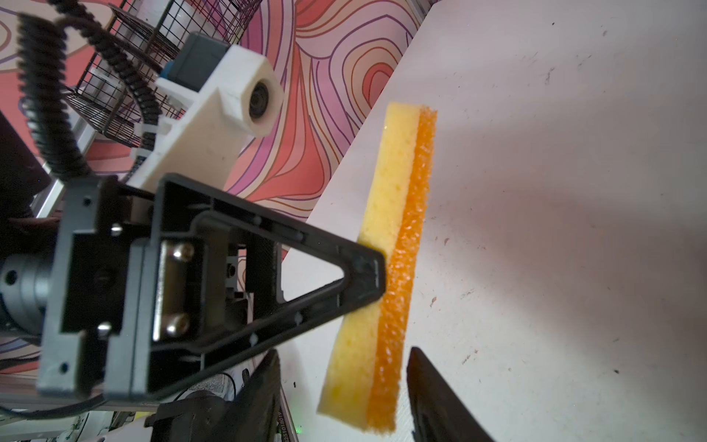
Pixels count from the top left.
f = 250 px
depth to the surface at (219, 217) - 9 cm
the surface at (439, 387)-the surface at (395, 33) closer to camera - the surface at (439, 387)
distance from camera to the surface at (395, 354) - 9 cm
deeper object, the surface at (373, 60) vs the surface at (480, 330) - the surface at (373, 60)
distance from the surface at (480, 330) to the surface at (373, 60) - 54 cm
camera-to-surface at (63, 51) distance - 8 cm
